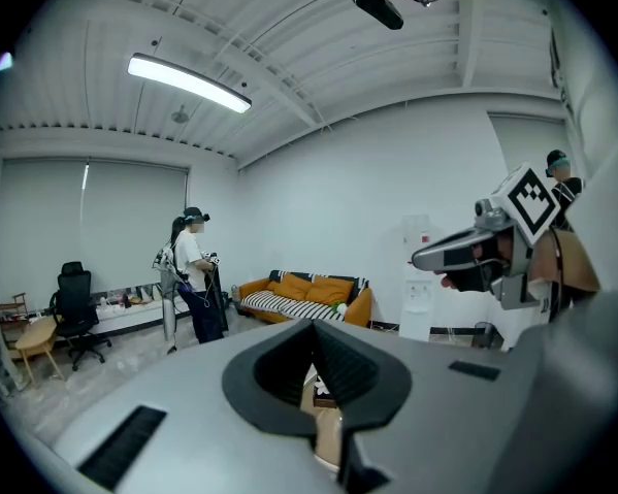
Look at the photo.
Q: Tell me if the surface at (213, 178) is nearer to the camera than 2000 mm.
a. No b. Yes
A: a.
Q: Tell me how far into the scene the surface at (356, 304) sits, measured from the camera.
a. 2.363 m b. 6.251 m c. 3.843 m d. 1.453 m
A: d.
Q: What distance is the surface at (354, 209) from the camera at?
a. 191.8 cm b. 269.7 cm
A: a.
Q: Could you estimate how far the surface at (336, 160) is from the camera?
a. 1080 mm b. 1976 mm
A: b.
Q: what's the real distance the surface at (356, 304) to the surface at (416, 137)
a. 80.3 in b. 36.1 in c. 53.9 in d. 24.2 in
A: a.
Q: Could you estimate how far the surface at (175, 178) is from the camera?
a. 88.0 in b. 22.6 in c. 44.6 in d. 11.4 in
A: a.
